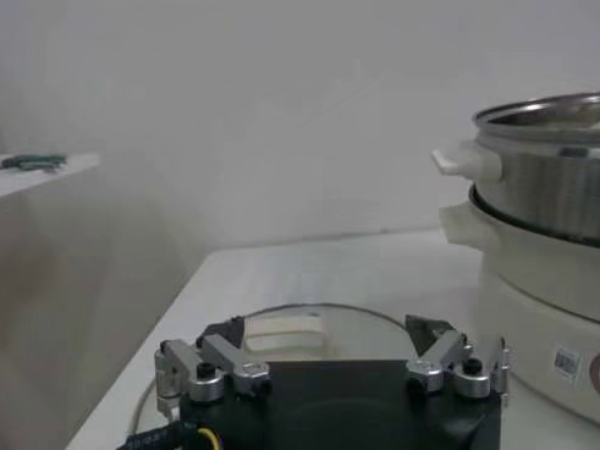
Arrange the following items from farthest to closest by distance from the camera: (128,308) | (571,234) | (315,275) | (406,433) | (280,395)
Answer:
(128,308) → (315,275) → (571,234) → (280,395) → (406,433)

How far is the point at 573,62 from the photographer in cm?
60.8

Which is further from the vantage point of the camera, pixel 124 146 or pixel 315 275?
pixel 124 146

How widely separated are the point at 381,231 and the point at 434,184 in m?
0.122

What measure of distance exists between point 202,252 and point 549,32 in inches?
26.60

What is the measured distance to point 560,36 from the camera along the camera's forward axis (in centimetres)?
59.6

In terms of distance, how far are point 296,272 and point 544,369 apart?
14.61 inches

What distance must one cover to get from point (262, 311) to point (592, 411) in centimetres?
34.7

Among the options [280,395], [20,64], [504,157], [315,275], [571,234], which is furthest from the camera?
[20,64]

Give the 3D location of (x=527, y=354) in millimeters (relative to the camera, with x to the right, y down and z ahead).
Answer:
(182, 103, 315)

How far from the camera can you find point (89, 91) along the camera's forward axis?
2.223ft

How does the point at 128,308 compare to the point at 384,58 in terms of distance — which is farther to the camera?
the point at 128,308

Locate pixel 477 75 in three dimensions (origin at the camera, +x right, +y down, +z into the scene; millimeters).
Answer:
(278, -234, 623)

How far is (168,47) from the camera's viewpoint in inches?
25.40

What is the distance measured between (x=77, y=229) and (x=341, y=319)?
56.5 cm

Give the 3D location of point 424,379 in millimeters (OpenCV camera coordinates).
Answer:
(48, 60, 154)

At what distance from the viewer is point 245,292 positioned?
0.575 m

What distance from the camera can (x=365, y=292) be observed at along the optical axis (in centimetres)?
53.2

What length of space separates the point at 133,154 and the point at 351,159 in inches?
14.95

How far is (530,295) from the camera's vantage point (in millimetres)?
303

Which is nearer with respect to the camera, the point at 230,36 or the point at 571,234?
the point at 571,234

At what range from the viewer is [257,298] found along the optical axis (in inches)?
21.71

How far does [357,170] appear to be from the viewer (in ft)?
2.258
